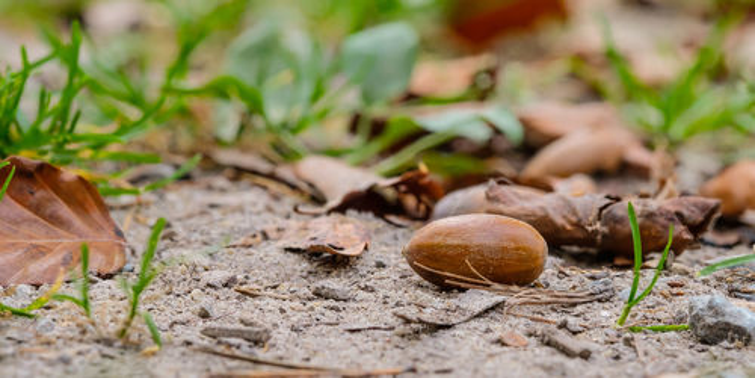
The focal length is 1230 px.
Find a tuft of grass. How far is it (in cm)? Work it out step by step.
Location: (142, 285)
Edge pixels: (123, 337), (157, 219)
Size in pixels = √((157 - 123)² + (337 - 219)²) = 123 px
Real size ≈ 2.0 cm
Distance from the camera = focal length · real size / size in pixels = 1230 · 2.0 / 123 = 20.0 cm
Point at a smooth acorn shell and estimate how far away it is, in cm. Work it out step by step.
Location: (477, 248)
Edge pixels: (405, 248), (547, 251)
Size in pixels = √((547 - 405)² + (251 - 248)²) = 142 px
Real size ≈ 2.7 cm
Distance from the camera = focal length · real size / size in pixels = 1230 · 2.7 / 142 = 23.4 cm
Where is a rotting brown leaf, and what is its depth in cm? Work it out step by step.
Location: (589, 215)
Edge pixels: (438, 203), (707, 227)
Size in pixels = √((707 - 438)² + (227 - 203)²) = 270 px
Real size ≈ 5.7 cm
Distance from the camera = focal length · real size / size in pixels = 1230 · 5.7 / 270 = 26.0 cm
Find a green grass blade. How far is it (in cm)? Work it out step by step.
Location: (657, 268)
Edge pixels: (637, 303), (672, 224)
Size in pixels = √((672 - 637)² + (303 - 224)²) = 86 px
Real size ≈ 1.5 cm
Distance from the camera = focal length · real size / size in pixels = 1230 · 1.5 / 86 = 21.5 cm
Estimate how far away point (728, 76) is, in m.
0.470
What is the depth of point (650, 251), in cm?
25.9
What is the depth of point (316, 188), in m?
0.300
